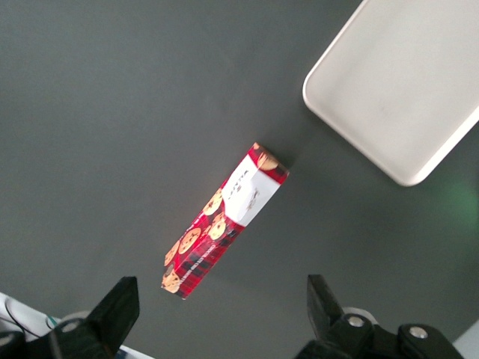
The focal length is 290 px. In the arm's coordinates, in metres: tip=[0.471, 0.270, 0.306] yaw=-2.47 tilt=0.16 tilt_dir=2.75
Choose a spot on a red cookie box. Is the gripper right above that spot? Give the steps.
Red cookie box: at (224, 220)
Going straight down, the gripper lands at: (216, 157)
Error right in the picture ≈ 0.007 m
Error up in the picture ≈ -0.071 m
Picture right, in the arm's axes = (cos(yaw), sin(yaw)) = (cos(-2.47), sin(-2.47)) = (-0.783, -0.622)
Picture up, in the arm's axes = (-sin(yaw), cos(yaw)) = (0.622, -0.783)
Move = error right × picture right + error up × picture up = 0.007 × (-0.783, -0.622) + (-0.071) × (0.622, -0.783) = (-0.050, 0.051) m
Goal = tip + move = (0.471, 0.270) + (-0.050, 0.051) = (0.421, 0.321) m
Length of the move = √((-0.050)² + 0.051²) = 0.071 m
Lined up (within 0.02 m)? 0.071 ≥ 0.02, so no
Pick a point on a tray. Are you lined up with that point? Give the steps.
Tray: at (397, 82)
Going straight down, the gripper lands at: (216, 157)
Error right in the picture ≈ 0.279 m
Error up in the picture ≈ 0.110 m
Picture right, in the arm's axes = (cos(yaw), sin(yaw)) = (cos(-2.47), sin(-2.47)) = (-0.783, -0.622)
Picture up, in the arm's axes = (-sin(yaw), cos(yaw)) = (0.622, -0.783)
Move = error right × picture right + error up × picture up = 0.279 × (-0.783, -0.622) + 0.110 × (0.622, -0.783) = (-0.150, -0.260) m
Goal = tip + move = (0.471, 0.270) + (-0.150, -0.260) = (0.321, 0.010) m
Length of the move = √((-0.150)² + (-0.260)²) = 0.300 m
Lined up (within 0.02 m)? 0.300 ≥ 0.02, so no
